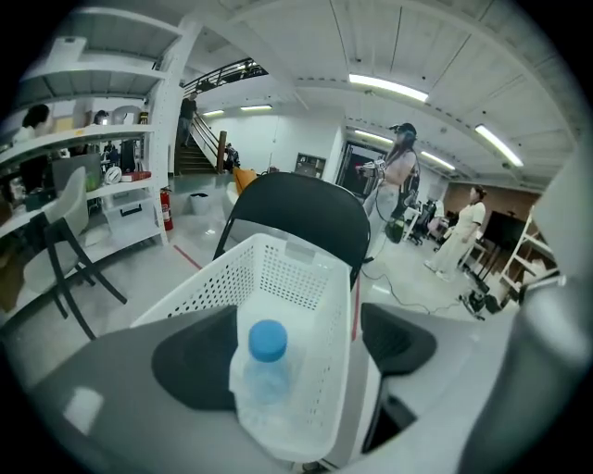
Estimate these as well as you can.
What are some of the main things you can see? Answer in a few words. Basket, capped bottle, chairs, shelves, people, staircase
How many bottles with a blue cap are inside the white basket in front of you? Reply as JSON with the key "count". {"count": 1}
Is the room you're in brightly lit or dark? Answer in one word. Bright
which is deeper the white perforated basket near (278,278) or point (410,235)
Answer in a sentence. Point (410,235) is deeper.
